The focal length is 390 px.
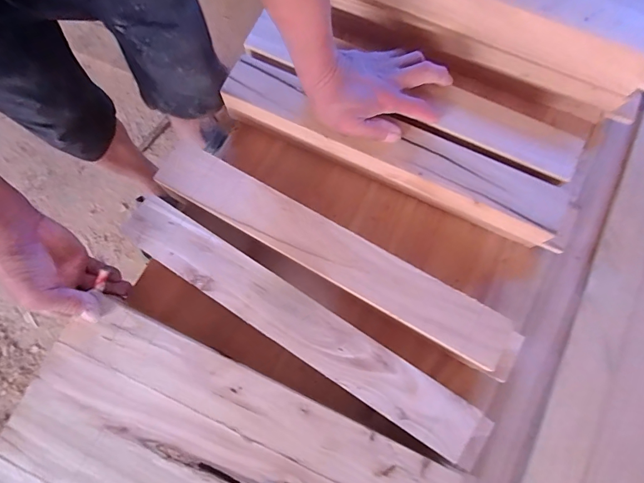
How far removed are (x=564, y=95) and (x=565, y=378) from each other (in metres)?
0.371

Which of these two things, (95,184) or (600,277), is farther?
(95,184)

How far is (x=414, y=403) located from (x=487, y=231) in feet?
0.808

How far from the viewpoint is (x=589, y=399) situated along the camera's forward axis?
452 millimetres

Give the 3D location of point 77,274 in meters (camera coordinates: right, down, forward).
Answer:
(-0.290, 0.040, 0.467)

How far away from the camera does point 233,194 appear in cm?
45.6

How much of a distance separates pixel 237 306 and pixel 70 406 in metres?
0.192

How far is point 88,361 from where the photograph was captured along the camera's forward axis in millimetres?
406

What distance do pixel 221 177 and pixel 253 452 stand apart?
0.298 meters

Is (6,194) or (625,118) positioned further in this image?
(625,118)

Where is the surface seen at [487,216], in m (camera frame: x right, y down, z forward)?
(0.202, -0.030, 0.475)

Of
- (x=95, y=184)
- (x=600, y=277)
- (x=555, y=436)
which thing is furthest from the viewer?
(x=95, y=184)

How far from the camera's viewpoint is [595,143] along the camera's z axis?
556 mm

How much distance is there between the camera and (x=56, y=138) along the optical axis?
67.0 centimetres

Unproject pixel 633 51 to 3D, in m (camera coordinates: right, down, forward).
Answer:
(0.355, -0.215, 0.448)

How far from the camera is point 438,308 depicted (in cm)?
42.1

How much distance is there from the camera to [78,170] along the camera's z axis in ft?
3.780

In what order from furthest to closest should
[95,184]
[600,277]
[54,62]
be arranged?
[95,184]
[54,62]
[600,277]

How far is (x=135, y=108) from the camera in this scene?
1249 mm

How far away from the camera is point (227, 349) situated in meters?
0.450

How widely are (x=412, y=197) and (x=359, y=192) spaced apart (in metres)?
0.070

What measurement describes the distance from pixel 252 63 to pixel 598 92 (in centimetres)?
44.4

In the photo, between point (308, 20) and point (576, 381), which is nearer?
point (308, 20)
